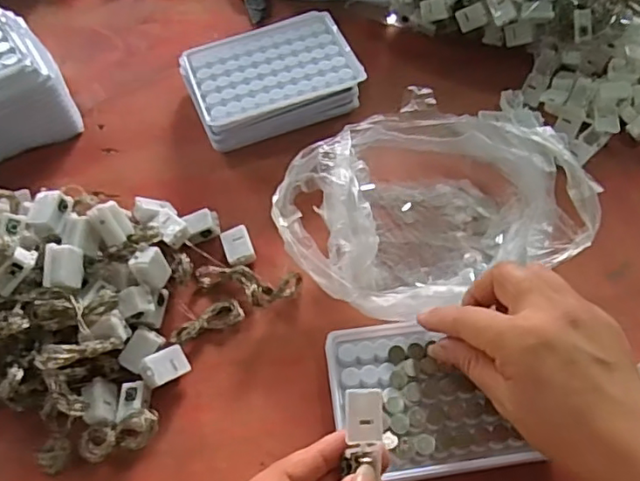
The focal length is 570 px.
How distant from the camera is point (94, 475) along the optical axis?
348mm

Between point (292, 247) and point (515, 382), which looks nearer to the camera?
point (515, 382)

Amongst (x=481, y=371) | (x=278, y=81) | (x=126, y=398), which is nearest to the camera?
(x=481, y=371)

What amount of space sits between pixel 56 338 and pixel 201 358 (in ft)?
0.291

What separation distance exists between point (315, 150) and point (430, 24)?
0.689 ft

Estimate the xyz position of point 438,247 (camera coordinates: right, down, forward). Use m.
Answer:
(0.089, 0.006, 0.423)

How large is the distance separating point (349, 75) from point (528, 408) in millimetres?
288

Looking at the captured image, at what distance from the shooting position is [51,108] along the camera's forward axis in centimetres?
46.9

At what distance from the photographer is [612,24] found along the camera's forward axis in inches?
18.58

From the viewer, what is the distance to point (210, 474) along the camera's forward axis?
13.74 inches

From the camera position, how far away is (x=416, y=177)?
459 mm

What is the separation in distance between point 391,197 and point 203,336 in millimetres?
176

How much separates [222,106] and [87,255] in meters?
0.152

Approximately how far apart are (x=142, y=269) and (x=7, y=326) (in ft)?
0.264

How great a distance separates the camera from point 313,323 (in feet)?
1.283

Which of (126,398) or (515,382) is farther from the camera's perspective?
(126,398)

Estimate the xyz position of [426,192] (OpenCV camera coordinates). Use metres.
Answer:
(0.085, -0.038, 0.447)

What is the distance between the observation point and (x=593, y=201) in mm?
378

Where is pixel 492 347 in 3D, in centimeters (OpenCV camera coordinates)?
(9.2, 5.7, 29.7)

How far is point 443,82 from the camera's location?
517mm

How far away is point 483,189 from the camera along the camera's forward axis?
1.478 feet

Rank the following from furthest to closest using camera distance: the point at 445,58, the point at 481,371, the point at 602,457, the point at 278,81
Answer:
the point at 445,58 > the point at 278,81 > the point at 481,371 > the point at 602,457
